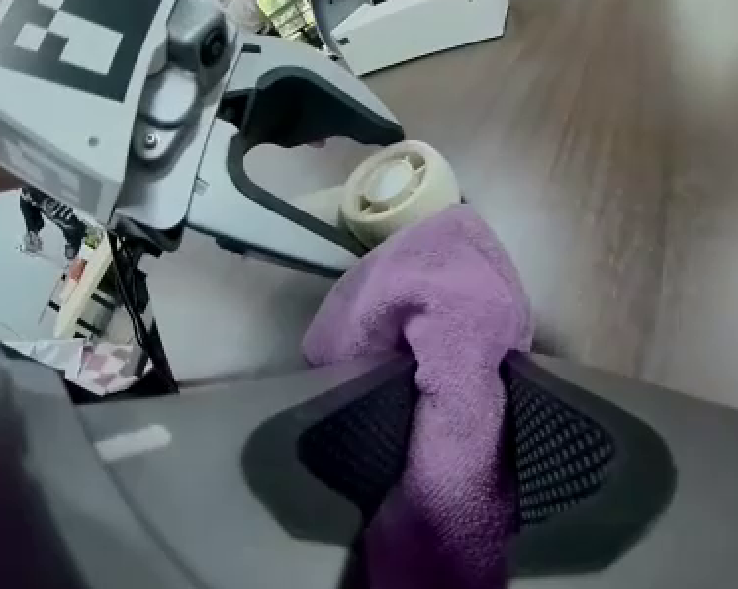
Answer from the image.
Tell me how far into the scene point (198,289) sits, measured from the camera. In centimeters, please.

About 34.3 cm.

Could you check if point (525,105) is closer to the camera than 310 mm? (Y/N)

Y.

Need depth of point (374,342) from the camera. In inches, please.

About 4.5 in.

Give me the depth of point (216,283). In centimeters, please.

About 32.4 cm.

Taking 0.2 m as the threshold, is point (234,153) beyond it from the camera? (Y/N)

N.

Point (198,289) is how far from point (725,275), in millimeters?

About 437 mm.

